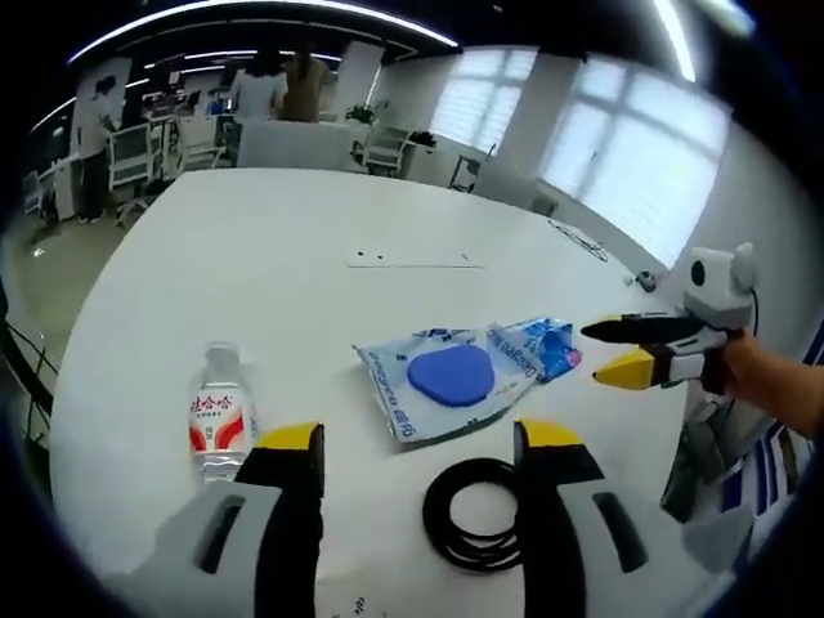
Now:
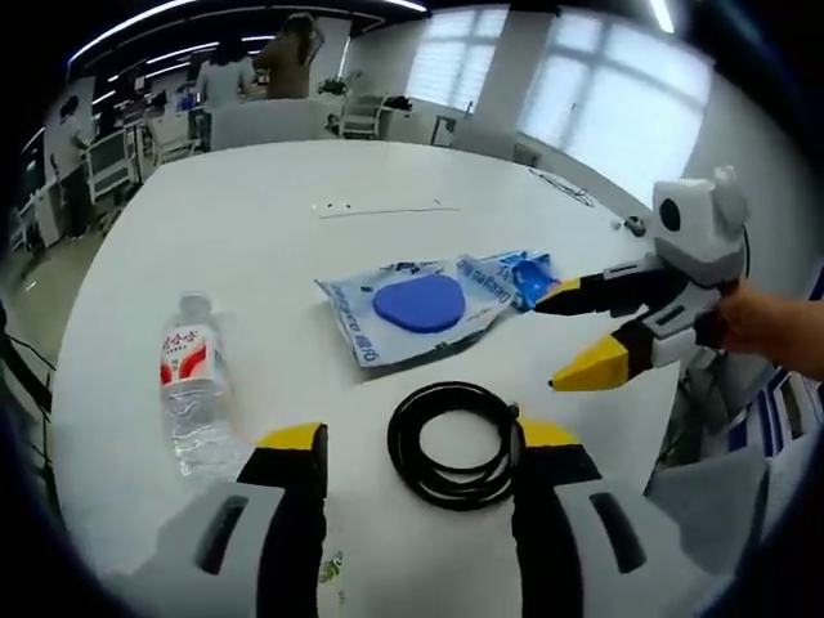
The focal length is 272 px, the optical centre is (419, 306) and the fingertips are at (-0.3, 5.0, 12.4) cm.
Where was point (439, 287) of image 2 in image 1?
[470, 359]
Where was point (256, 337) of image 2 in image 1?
[288, 398]
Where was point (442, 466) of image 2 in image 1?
[466, 533]
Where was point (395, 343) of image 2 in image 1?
[430, 417]
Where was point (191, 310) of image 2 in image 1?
[219, 363]
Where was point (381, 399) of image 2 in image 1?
[416, 474]
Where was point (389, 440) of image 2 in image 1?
[423, 511]
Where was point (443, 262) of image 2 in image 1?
[474, 330]
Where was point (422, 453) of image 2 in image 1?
[450, 521]
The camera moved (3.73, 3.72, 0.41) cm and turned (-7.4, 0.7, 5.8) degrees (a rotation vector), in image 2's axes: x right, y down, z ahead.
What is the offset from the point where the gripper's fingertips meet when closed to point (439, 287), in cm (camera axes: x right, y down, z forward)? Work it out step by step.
Same point in image 1: (470, 359)
Lens distortion: small
With the camera's turn undone = (470, 359) rotated by (7.4, -0.7, -5.8) degrees = (469, 318)
Shift in y = 318 - 287 = 31 px
Pixels from centre = 318 - 306 = 12 px
Depth = (focal length * move down - pixels from centre * move ahead) / shift = (272 * 3.72 - 12 * 0.41) / 31 = (1011.84 - 4.92) / 31 = 1006.92 / 31 = 32.5 cm
Right of the camera = (x - centre x) * depth / focal length = (439 - 419) * 32.5 / 272 = 2.4 cm
Down from the camera = (y - centre y) * depth / focal length = (287 - 306) * 32.5 / 272 = -2.3 cm
Offset = (right, down, depth) - fingertips = (2.4, -2.3, 32.5) - (-0.3, 5.0, 12.4) = (2.7, -7.3, 20.1) cm
Would closing now pinch that exact spot? no
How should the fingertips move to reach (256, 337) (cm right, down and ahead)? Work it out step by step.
Same point in image 1: (288, 398)
Lens distortion: too large to triangulate
Depth ~ 21.9 cm
Right of the camera ~ -15.1 cm
Down from the camera ~ 2.9 cm
Offset = (right, down, depth) - fingertips = (-15.1, 2.9, 21.9) - (-0.3, 5.0, 12.4) = (-14.8, -2.1, 9.5) cm
Would closing now pinch that exact spot? no
